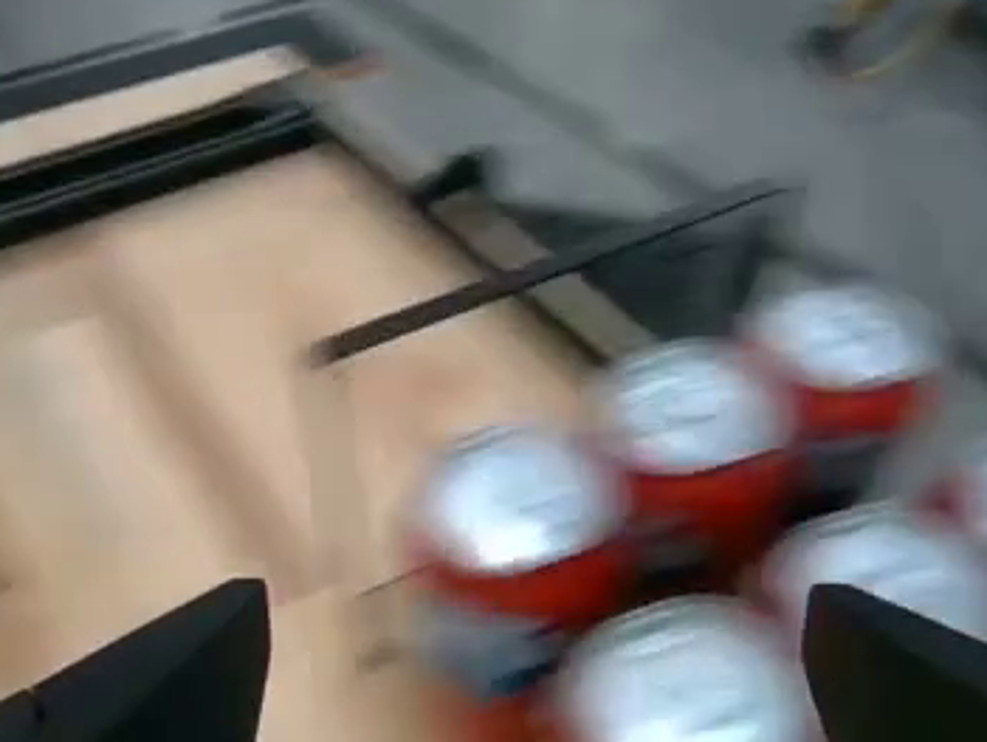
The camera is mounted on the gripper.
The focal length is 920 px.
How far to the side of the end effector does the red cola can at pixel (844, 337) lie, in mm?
About 117 millimeters to the right.
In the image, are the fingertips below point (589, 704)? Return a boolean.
False.
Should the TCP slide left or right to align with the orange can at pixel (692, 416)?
Confirmed: right.
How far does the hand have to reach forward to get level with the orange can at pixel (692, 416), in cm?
Around 17.4 centimeters to go.
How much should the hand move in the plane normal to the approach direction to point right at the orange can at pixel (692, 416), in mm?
The gripper should go 61 millimeters to the right and 30 millimeters down.
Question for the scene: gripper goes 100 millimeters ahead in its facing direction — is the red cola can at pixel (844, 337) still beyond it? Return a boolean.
True
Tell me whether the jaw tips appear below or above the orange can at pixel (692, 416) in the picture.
In the picture, the jaw tips are below the orange can at pixel (692, 416).
